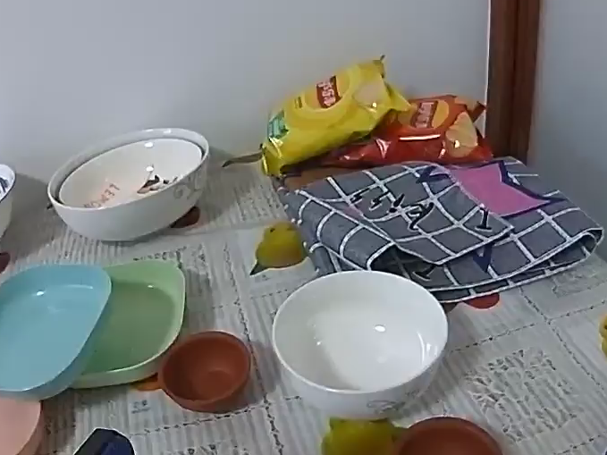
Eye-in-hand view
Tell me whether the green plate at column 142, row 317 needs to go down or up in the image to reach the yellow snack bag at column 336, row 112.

up

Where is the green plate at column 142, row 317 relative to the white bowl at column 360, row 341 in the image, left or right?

left

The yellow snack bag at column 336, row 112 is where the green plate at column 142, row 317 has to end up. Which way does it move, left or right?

right

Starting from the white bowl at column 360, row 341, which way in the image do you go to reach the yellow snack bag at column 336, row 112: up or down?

up

